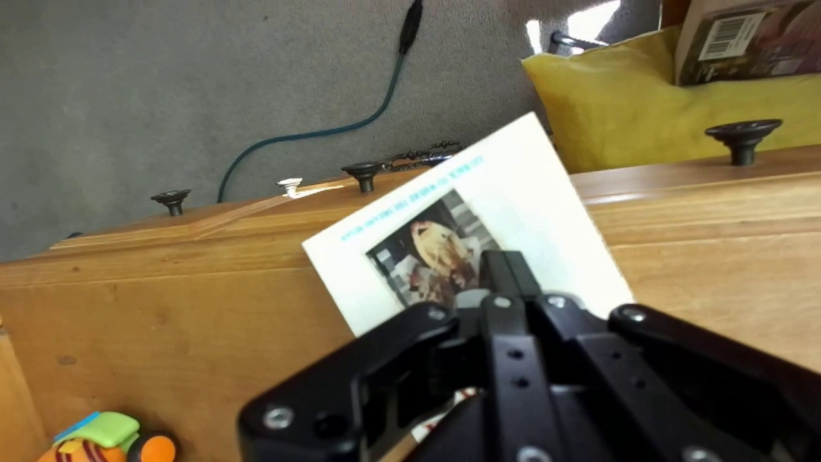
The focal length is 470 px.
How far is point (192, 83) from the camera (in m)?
1.169
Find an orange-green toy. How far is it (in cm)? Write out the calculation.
Location: (101, 440)
Endpoints: (56, 436), (173, 436)
Apparent span = 173 - 56 = 117 px
Physical span ~ 7.1 cm
Depth = focal length * physical span / apparent span = 470 * 7.1 / 117 = 28.5 cm
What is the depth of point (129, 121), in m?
1.289
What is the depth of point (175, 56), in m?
1.170
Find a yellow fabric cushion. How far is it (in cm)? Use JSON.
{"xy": [628, 119], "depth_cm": 38.4}
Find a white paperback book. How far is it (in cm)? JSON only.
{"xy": [437, 213], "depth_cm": 18.5}
